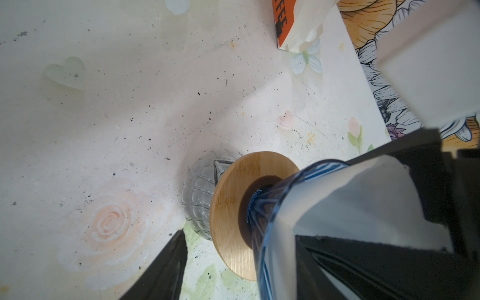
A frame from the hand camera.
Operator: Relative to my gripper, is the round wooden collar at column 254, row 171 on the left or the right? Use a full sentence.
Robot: Relative to the end effector, the round wooden collar falls on the right.
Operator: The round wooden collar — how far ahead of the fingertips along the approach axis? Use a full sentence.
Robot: In the pointing direction, the distance still to close between the jaws and the round wooden collar is 0.056 m.
